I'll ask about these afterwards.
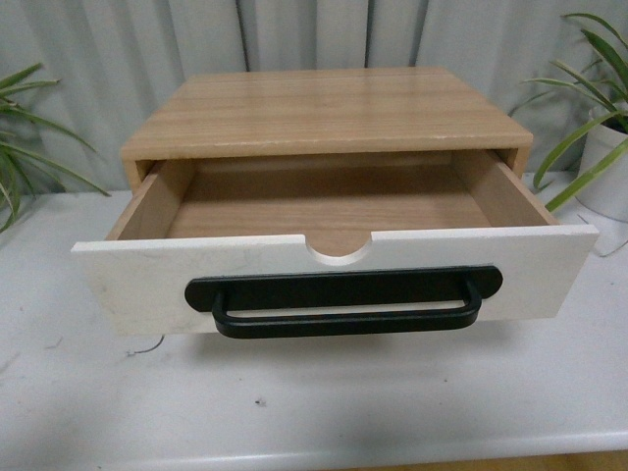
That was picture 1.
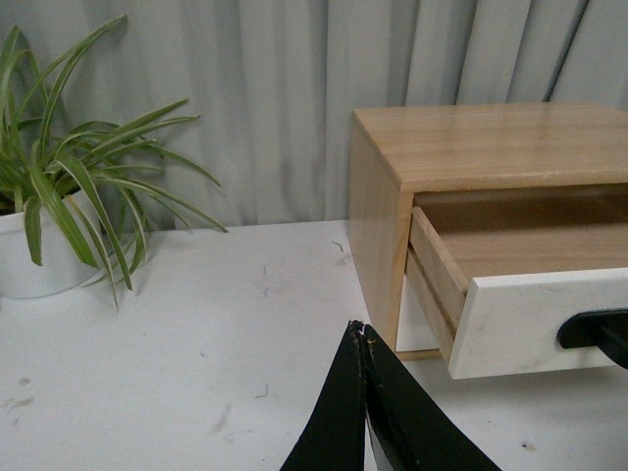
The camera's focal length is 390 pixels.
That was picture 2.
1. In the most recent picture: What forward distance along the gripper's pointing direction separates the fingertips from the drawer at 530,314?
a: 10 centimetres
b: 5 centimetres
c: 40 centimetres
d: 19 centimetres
a
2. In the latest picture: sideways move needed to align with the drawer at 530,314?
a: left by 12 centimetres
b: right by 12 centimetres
b
